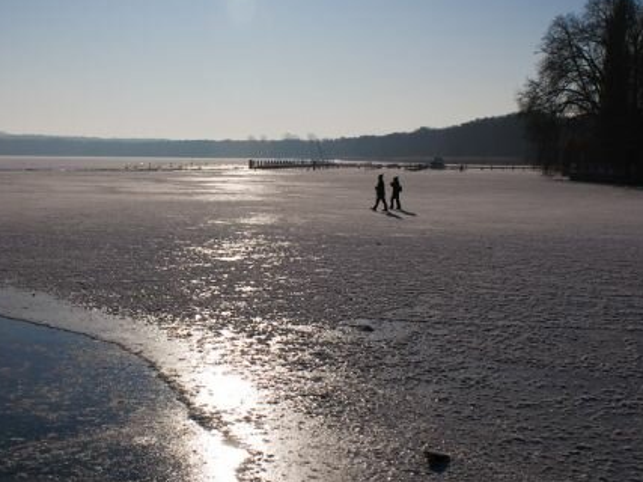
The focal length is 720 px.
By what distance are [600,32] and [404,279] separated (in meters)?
60.4

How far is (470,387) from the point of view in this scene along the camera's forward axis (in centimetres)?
670

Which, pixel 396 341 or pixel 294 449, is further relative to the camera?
pixel 396 341

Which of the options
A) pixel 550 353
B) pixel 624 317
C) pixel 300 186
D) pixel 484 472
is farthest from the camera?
pixel 300 186

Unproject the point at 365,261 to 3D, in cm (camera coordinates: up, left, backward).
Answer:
(-39, -84, -1446)

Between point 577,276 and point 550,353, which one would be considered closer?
point 550,353

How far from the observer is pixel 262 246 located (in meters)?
16.6

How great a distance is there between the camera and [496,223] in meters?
23.1

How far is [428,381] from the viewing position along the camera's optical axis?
6.84 metres

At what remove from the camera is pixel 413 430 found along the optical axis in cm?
567

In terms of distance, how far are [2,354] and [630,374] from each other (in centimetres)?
630

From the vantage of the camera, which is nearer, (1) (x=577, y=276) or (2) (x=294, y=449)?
(2) (x=294, y=449)

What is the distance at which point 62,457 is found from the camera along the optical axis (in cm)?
498

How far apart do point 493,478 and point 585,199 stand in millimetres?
35906

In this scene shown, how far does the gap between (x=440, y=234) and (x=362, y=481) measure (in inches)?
613

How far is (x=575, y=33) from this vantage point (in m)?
65.1

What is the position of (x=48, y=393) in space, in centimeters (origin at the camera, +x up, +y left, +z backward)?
(-136, 243, -630)

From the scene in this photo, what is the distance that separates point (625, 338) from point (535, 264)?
5716 mm

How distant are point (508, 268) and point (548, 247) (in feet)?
12.1

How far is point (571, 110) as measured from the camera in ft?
213

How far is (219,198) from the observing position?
36.5 meters

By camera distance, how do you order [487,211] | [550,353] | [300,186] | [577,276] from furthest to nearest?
1. [300,186]
2. [487,211]
3. [577,276]
4. [550,353]

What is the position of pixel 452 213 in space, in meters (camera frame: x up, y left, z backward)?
(1.10, -4.97, -28.23)
